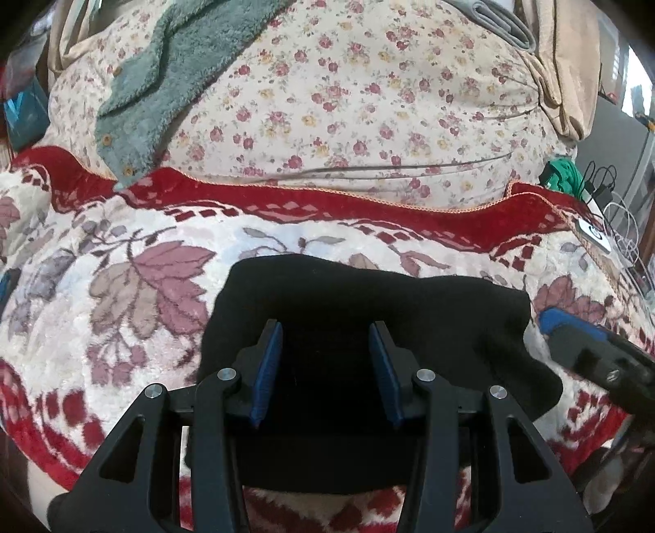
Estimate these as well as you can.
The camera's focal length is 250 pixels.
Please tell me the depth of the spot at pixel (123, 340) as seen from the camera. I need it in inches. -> 5.9 inches
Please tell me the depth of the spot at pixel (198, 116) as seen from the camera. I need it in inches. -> 14.4 inches
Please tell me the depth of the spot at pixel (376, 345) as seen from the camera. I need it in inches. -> 4.1 inches
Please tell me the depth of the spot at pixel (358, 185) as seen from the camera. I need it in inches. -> 16.9 inches
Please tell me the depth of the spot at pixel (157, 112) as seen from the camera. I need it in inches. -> 12.9 inches
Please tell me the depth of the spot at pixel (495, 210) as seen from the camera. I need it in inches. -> 16.5 inches
